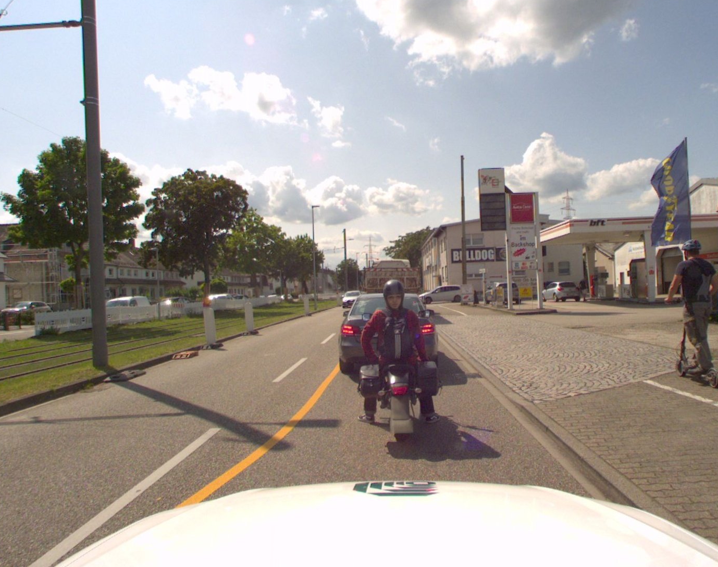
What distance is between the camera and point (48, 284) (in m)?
50.9

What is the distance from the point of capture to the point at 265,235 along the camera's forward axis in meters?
59.5

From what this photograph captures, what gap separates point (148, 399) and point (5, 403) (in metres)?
1.98

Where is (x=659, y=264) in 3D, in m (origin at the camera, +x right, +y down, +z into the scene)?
(25.28, -1.54, 41.03)

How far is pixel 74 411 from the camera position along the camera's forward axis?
24.2ft

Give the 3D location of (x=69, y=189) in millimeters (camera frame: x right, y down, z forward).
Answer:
(-14117, -4541, 25654)

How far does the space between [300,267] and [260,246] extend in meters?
12.9

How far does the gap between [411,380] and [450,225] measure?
45.8 m

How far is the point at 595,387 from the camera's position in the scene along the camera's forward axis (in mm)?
6877

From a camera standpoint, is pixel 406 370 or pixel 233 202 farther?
pixel 233 202

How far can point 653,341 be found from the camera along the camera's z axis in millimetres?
11190

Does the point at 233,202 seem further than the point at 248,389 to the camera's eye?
Yes

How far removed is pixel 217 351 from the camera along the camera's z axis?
48.0ft

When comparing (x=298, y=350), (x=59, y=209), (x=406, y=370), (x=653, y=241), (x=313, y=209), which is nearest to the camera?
(x=406, y=370)

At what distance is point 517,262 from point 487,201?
138 inches

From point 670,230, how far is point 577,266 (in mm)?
44581

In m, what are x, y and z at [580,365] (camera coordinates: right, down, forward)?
(3.96, 1.44, 8.79)

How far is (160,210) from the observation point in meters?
41.3

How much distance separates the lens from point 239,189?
146ft

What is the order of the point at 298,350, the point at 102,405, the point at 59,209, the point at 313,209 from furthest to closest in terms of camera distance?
the point at 313,209, the point at 59,209, the point at 298,350, the point at 102,405

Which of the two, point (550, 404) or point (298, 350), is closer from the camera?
point (550, 404)

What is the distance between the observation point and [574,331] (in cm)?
1434

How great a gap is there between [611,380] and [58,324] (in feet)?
77.8
